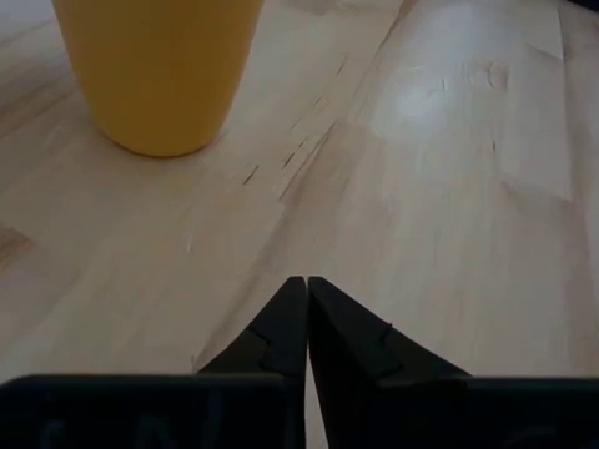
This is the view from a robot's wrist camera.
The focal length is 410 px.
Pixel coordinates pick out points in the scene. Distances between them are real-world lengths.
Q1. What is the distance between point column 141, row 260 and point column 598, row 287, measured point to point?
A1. It's about 20.1cm.

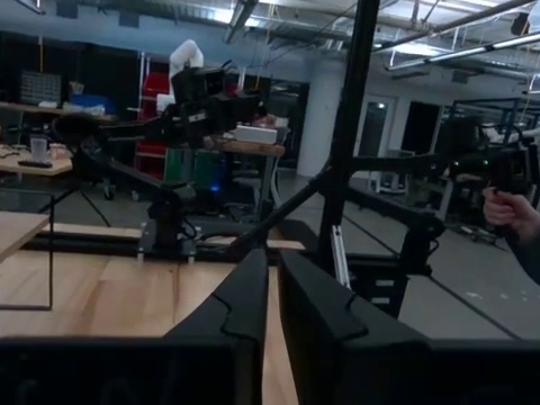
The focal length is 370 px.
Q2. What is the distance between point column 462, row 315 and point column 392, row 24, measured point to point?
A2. It's about 343.8cm.

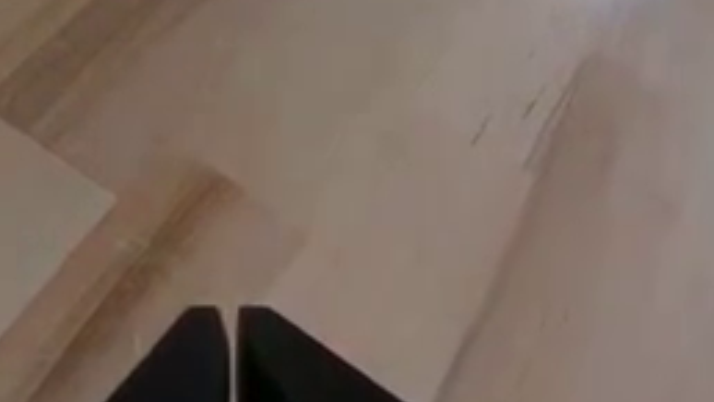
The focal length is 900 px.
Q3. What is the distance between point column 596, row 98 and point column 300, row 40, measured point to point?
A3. It's about 10.5cm.

